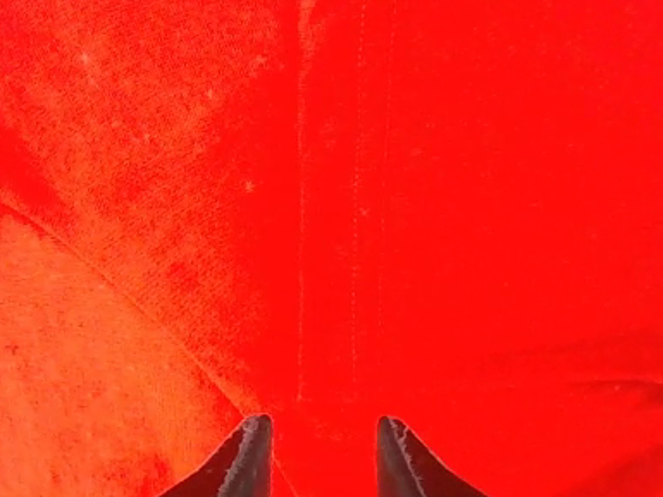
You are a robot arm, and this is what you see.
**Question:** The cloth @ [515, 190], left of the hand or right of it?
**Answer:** Right.

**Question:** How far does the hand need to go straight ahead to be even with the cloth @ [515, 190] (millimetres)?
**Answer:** 52 millimetres.

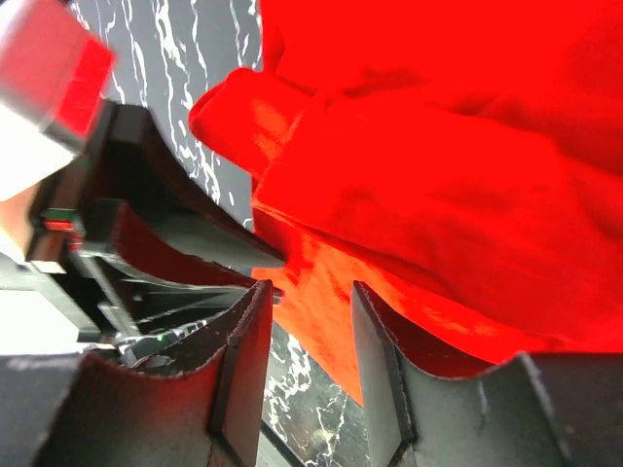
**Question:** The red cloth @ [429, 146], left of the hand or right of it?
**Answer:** Right.

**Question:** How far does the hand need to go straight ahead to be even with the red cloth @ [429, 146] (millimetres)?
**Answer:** 12 millimetres.

